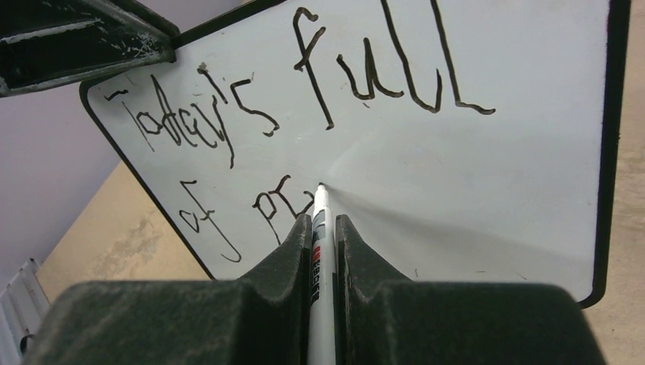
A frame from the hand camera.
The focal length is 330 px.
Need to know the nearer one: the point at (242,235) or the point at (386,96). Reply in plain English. Out of the point at (242,235) and the point at (386,96), closest to the camera is the point at (386,96).
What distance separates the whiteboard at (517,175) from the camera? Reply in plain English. The whiteboard at (517,175) is at a depth of 15.9 centimetres.
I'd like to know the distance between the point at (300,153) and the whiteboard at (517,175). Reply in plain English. The real-world distance between the point at (300,153) and the whiteboard at (517,175) is approximately 11.5 centimetres.
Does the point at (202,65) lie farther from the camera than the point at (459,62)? Yes
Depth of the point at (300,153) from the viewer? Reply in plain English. The distance between the lens and the point at (300,153) is 19.6 centimetres.
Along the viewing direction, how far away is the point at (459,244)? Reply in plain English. Along the camera's viewing axis, the point at (459,244) is 19.5 centimetres out.
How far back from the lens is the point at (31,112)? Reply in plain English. The estimated depth of the point at (31,112) from the camera is 49.9 centimetres.
